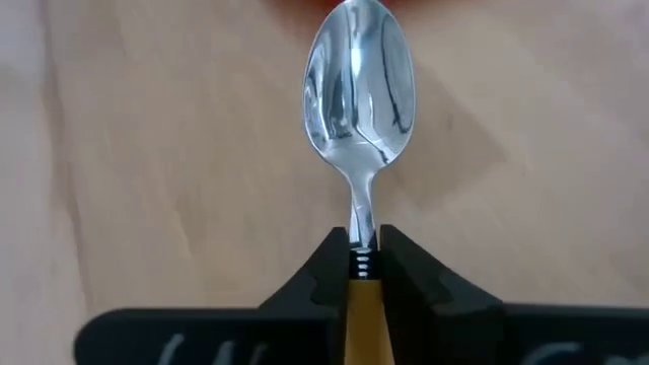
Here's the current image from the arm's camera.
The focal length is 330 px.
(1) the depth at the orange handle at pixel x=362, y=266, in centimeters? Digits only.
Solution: 9.1
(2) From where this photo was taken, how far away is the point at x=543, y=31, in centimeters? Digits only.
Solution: 16.0
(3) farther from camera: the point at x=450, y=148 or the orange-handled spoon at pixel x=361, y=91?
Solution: point at x=450, y=148
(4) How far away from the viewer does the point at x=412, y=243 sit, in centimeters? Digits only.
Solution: 9.0
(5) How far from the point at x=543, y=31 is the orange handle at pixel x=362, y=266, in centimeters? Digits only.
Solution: 15.4
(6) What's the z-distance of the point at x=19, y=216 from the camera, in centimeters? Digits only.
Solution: 16.3
